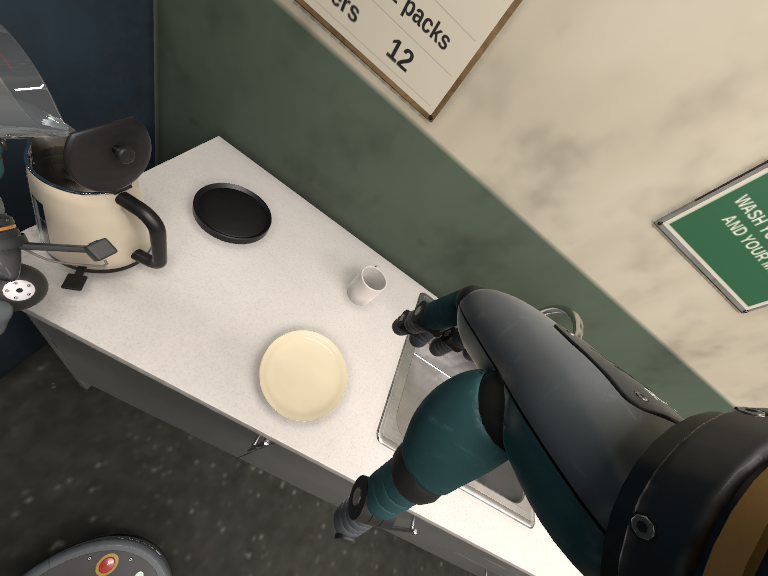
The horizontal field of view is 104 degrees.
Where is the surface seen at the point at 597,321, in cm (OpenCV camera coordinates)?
(66.4, 10.4, 92.8)

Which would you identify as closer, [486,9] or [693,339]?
[486,9]

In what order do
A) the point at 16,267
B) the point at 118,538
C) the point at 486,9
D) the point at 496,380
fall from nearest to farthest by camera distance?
the point at 496,380 → the point at 16,267 → the point at 486,9 → the point at 118,538

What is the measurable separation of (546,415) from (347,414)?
26.55 inches

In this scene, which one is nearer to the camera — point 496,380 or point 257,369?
point 496,380

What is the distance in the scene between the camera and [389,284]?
963mm

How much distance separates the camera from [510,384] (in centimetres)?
8.5

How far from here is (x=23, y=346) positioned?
1027mm

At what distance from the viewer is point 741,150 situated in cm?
56.3

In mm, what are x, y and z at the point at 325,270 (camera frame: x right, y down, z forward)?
(-167, -50, 850)

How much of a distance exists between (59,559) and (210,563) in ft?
1.532

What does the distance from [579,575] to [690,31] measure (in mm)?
1244

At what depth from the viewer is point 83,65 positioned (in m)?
0.646

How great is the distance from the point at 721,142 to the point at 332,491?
1.356 metres

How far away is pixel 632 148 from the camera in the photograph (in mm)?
610

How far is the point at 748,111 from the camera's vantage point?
20.70 inches

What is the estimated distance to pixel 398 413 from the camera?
3.111 feet

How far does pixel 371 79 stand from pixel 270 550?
65.11 inches

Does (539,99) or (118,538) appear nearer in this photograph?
(539,99)

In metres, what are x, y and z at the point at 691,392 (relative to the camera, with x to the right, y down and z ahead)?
(1.042, 0.354, 1.011)

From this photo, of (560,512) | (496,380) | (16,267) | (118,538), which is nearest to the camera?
(560,512)

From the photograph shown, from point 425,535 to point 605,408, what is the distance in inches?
52.37

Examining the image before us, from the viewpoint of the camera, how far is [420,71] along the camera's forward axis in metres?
0.622
